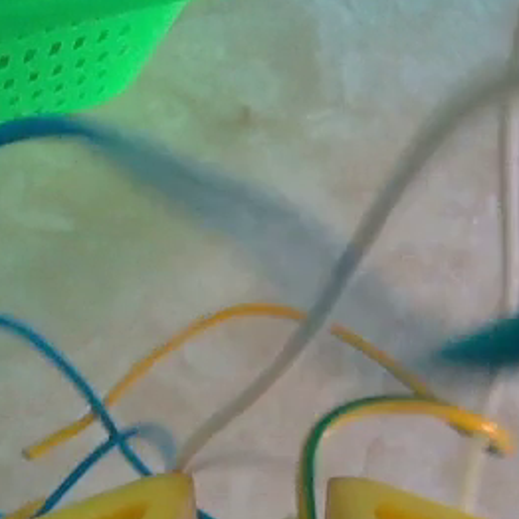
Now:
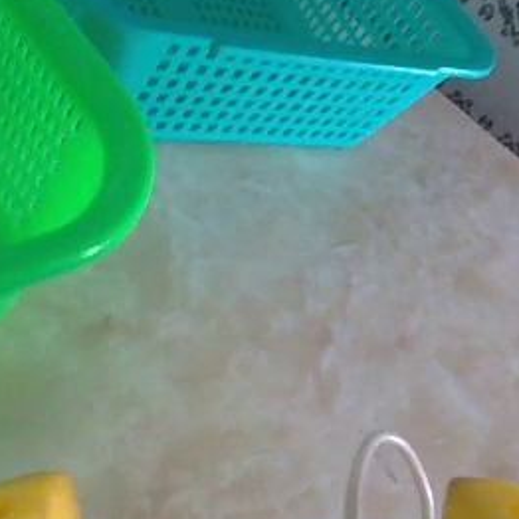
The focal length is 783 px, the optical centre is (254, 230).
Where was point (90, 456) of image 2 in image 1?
[229, 269]
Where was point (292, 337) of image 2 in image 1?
[468, 149]
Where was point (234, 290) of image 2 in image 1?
[396, 89]
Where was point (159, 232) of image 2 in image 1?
[303, 17]
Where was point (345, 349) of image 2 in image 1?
out of view
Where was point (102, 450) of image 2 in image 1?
[244, 263]
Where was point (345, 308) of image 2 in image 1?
out of view
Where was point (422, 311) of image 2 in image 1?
out of view
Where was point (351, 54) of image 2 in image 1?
out of view
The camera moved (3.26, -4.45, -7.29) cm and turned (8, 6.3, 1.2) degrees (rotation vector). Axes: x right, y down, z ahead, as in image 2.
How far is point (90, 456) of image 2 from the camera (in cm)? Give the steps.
In image 1: (229, 269)
Lens distortion: small
Without the rotation = (229, 269) rotated by (-8, -6.3, -1.2) degrees = (143, 383)
Disparity in y = 383 − 456 = -73 px
Pixels from centre = 383 − 230 = 153 px
Depth = (focal length × move down − pixels from centre × move ahead) ÷ disparity = (783 × (-4.45) − 153 × (-7.29)) ÷ (-73) = (-3484.35 − (-1115.37)) ÷ (-73) = -2368.98 ÷ (-73) = 32.5 cm
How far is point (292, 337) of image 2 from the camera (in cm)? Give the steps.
In image 1: (468, 149)
Lens distortion: small
Without the rotation = (468, 149) rotated by (-8, -6.3, -1.2) degrees = (376, 256)
Disparity in x = 376 − 292 = 84 px
Pixels from centre = 376 − 254 = 122 px
Depth = (focal length × move right − pixels from centre × move ahead) ÷ disparity = (783 × 3.26 − 122 × (-7.29)) ÷ 84 = (2552.58 − (-889.38)) ÷ 84 = 3441.96 ÷ 84 = 41.0 cm
